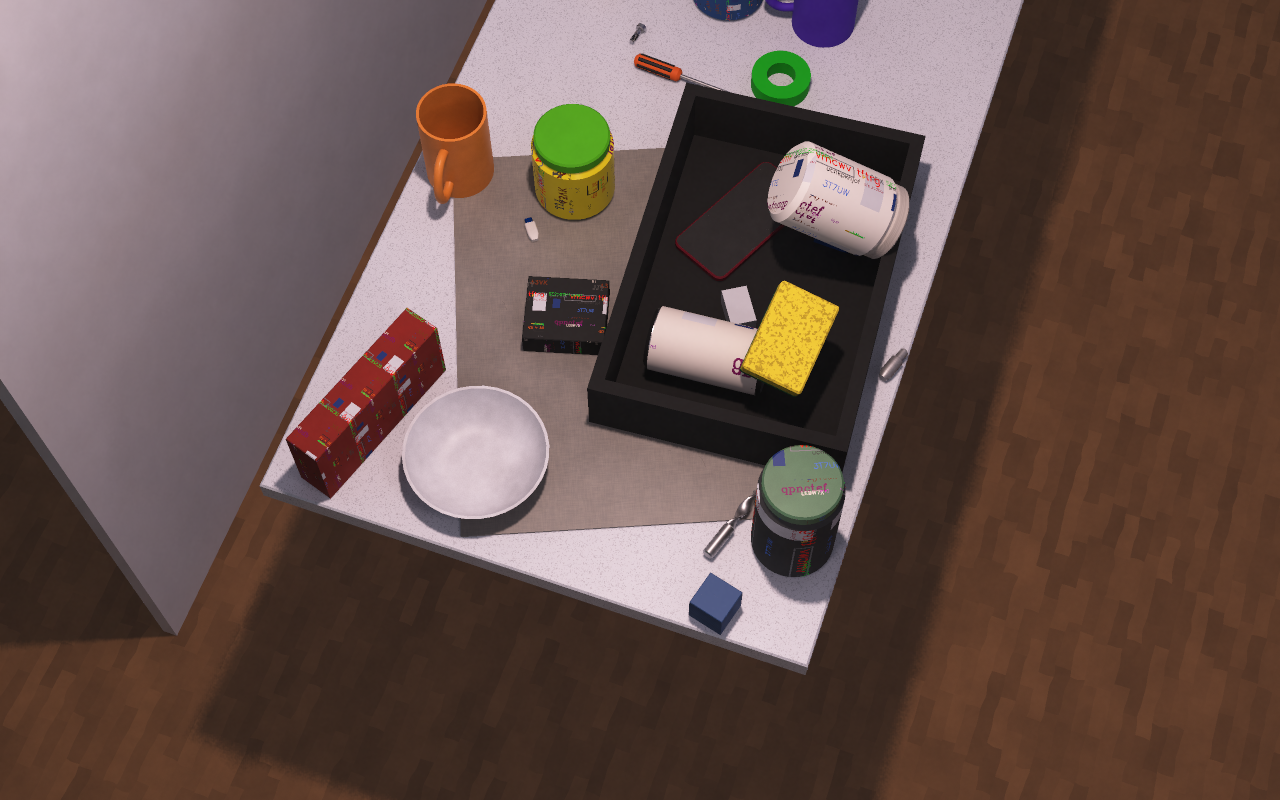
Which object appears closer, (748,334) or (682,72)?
(748,334)

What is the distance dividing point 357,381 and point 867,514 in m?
0.973

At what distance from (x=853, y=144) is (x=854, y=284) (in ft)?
0.498

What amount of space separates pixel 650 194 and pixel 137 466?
2.380 ft

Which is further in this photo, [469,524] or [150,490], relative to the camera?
[150,490]

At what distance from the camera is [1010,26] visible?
208.6cm

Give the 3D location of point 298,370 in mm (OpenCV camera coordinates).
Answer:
(-486, -42, 2608)

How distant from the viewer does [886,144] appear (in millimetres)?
1934

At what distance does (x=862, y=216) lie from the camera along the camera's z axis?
1.820 meters

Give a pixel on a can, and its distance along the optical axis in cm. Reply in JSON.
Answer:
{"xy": [700, 349], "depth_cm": 182.4}

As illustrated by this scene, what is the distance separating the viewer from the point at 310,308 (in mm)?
2579

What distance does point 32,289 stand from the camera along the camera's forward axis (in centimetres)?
179.8

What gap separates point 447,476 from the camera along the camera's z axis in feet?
6.002

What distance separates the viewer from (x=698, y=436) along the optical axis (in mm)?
1821

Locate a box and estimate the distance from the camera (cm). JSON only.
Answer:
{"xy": [565, 315], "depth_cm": 188.3}

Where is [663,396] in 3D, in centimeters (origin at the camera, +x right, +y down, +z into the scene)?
(2.3, -0.3, 178.9)

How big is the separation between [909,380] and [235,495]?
96.2 centimetres

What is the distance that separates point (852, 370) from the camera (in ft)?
6.176

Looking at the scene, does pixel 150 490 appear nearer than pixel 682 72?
No
